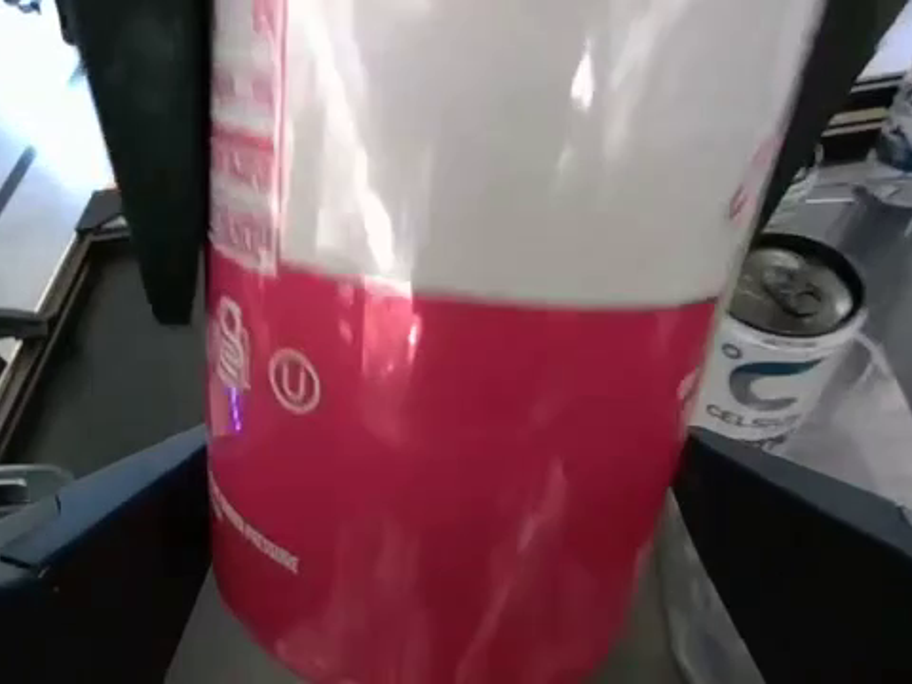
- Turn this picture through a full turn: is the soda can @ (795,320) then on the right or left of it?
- Right
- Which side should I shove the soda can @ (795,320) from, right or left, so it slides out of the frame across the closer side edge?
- Left
